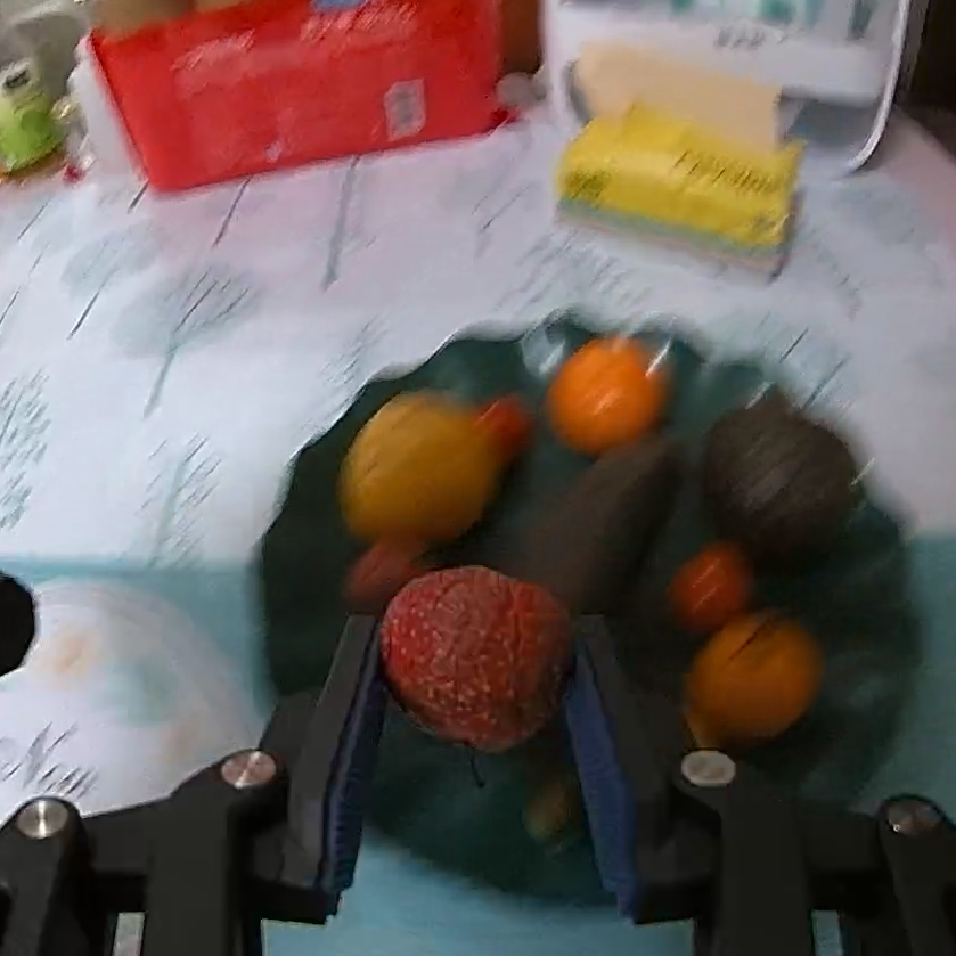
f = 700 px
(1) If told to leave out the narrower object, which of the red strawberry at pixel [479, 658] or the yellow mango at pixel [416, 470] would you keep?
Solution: the yellow mango
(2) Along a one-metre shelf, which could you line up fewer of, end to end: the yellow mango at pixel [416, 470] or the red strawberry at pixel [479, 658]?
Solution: the yellow mango
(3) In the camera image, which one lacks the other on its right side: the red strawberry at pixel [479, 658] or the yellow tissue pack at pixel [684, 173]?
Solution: the yellow tissue pack
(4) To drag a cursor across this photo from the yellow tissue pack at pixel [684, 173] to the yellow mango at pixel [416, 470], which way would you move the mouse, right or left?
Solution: left
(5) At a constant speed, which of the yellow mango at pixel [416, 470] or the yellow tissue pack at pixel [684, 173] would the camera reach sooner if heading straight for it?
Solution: the yellow mango
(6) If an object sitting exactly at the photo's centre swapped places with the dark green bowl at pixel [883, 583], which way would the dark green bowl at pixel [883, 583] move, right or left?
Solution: left
